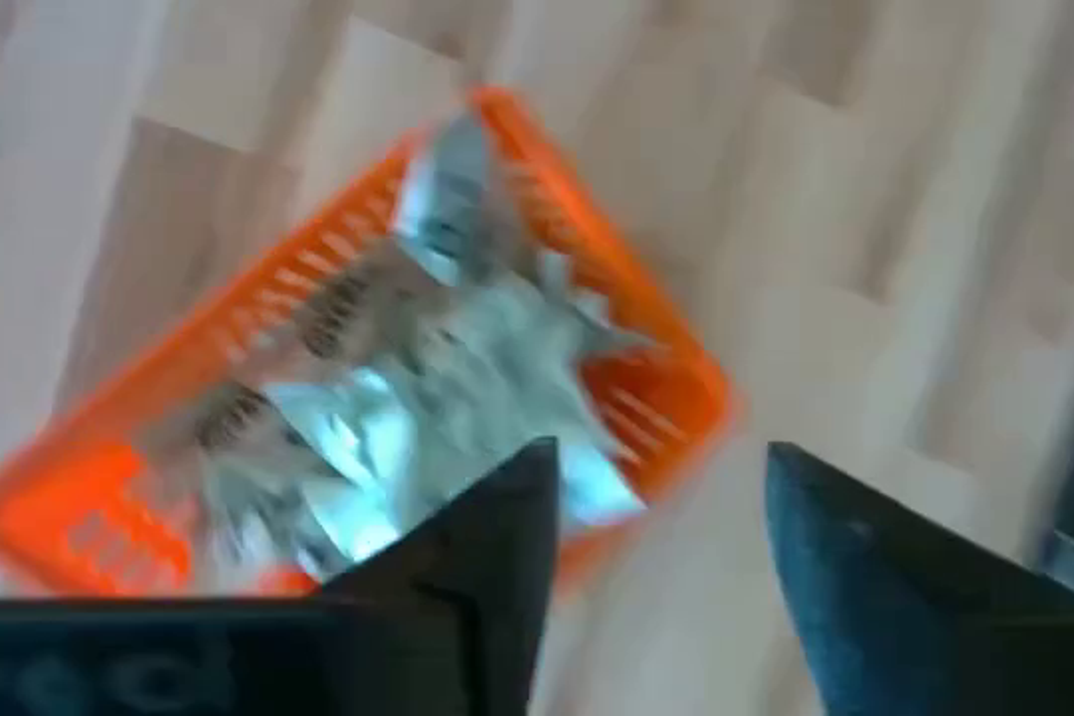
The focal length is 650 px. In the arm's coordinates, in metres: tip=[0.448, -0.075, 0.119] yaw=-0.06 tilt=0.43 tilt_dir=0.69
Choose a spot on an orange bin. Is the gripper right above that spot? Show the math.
Orange bin: at (72, 530)
Spot straight below the gripper: (572, 420)
Offset right in the image ~ -0.117 m
Offset up in the image ~ -0.021 m
Image right, in the arm's axes = (cos(yaw), sin(yaw)) = (cos(-0.06), sin(-0.06)) = (0.998, -0.060)
Image up, in the arm's axes = (-sin(yaw), cos(yaw)) = (0.060, 0.998)
Move = offset right * image right + offset up * image up = -0.117 * (0.998, -0.060) + (-0.021) * (0.060, 0.998) = (-0.118, -0.014) m
New position = tip + move = (0.448, -0.075) + (-0.118, -0.014) = (0.330, -0.089) m
Distance to move = sqrt((-0.118)**2 + (-0.014)**2) = 0.119 m
Lined up (within 0.02 m)? 0.119 >= 0.02, so no
